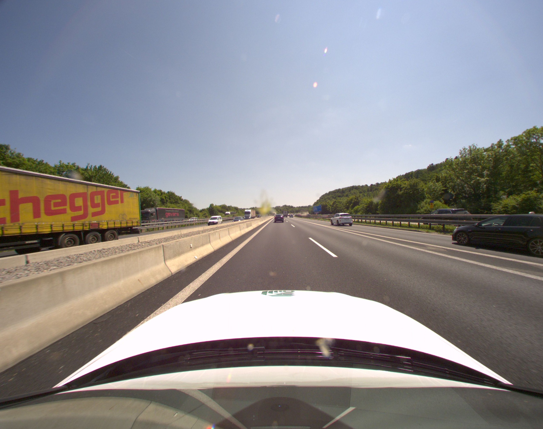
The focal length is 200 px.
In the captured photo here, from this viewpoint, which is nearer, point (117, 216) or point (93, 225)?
point (93, 225)

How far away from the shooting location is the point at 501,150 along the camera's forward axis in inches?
1664

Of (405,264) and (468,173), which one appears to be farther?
(468,173)

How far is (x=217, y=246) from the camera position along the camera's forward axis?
30.7ft

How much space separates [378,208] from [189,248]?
69.6 metres

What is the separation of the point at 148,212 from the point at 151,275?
1564 cm

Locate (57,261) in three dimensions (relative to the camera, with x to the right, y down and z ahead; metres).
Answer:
(-5.06, 1.10, 4.72)

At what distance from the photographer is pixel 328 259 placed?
271 inches

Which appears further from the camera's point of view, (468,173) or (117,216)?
(468,173)

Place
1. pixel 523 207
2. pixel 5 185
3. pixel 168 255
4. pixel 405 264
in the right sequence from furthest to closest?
pixel 523 207 → pixel 5 185 → pixel 405 264 → pixel 168 255

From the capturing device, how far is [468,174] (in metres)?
45.2

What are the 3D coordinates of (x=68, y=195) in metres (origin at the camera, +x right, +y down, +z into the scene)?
(-11.24, -0.97, 11.04)

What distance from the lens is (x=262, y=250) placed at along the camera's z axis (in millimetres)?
8746

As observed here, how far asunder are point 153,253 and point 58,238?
10828 millimetres

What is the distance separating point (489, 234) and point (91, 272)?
1281 cm

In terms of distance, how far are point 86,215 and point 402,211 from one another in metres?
53.2

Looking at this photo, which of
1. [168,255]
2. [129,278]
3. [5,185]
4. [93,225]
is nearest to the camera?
[129,278]

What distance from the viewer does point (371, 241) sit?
11.3 meters

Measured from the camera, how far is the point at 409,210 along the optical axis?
143ft

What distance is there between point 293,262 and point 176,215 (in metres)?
54.2

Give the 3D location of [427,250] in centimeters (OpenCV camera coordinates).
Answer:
(620, 147, 826)

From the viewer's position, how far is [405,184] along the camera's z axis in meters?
46.4

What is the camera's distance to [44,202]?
32.4 ft
